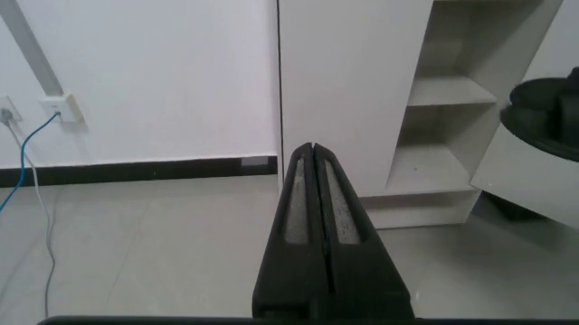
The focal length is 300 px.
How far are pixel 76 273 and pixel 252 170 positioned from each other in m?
0.447

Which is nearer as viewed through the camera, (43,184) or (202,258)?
(202,258)

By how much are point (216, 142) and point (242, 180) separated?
4.82 inches

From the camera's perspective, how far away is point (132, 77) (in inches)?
25.37

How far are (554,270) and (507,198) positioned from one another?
21.6 cm

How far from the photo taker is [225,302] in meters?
0.560

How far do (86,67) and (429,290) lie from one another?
0.848 m

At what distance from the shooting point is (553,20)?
42.0 centimetres

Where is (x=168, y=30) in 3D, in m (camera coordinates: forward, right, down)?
(0.598, -0.243, -0.277)

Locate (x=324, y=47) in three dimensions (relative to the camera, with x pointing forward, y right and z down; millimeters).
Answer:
(418, 51, -169)

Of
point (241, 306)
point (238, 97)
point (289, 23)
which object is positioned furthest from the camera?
point (238, 97)

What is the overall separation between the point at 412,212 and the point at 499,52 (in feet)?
1.230

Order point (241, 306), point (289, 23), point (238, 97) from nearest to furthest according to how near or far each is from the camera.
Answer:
point (289, 23) → point (241, 306) → point (238, 97)

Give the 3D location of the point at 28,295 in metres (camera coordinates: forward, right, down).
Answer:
(0.571, -0.506, 0.253)

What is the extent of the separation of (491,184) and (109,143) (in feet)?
2.842

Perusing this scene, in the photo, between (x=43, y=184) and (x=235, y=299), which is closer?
(x=235, y=299)

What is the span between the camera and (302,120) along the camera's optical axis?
48.6cm

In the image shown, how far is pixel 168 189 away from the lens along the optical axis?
2.535 feet

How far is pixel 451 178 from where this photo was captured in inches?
25.12

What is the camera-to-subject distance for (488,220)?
0.718 m

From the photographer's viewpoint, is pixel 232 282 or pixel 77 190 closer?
pixel 232 282

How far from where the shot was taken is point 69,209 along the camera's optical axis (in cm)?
72.1

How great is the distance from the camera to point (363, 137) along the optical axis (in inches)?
20.42
